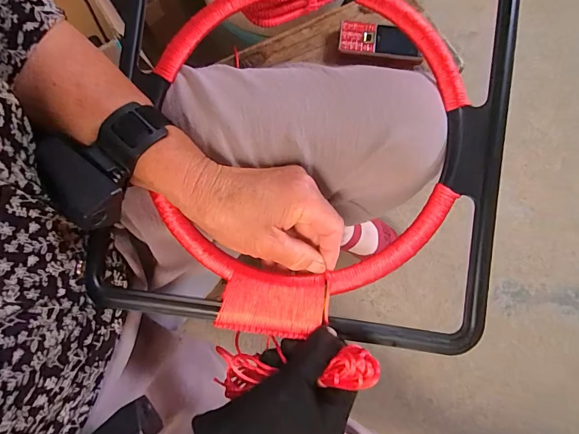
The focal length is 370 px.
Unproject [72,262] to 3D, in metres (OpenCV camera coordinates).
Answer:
(-0.158, 0.032, 0.266)

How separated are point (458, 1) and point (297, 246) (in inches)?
38.13

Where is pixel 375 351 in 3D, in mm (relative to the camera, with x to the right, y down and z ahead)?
(173, 269, 771)

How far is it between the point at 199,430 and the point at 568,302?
2.701ft

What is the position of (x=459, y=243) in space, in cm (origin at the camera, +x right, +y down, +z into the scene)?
(35.6, 5.2, 78.6)

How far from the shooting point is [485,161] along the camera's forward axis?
30.1cm

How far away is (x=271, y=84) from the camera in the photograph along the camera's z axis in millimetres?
302

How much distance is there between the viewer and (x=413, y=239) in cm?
30.4

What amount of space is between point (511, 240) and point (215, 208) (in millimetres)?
759

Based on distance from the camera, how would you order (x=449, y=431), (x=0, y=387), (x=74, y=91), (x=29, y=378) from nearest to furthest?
(x=0, y=387) < (x=29, y=378) < (x=74, y=91) < (x=449, y=431)

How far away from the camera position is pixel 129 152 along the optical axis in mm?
254

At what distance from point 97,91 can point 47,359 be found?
18.2cm

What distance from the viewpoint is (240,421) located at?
27.6 cm

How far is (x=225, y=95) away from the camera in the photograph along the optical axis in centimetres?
29.9

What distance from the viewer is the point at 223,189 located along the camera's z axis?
0.265 metres

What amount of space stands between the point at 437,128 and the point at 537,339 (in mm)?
688

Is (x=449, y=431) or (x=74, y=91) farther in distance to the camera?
(x=449, y=431)

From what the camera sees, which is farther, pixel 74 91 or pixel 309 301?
pixel 309 301

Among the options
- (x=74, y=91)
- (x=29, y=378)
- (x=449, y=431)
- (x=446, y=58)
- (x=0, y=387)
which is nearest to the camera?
(x=0, y=387)

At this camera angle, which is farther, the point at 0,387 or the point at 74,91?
the point at 74,91

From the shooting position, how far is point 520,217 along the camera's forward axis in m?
0.813

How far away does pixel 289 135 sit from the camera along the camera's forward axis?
11.38 inches

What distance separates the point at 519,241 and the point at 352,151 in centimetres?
68.5
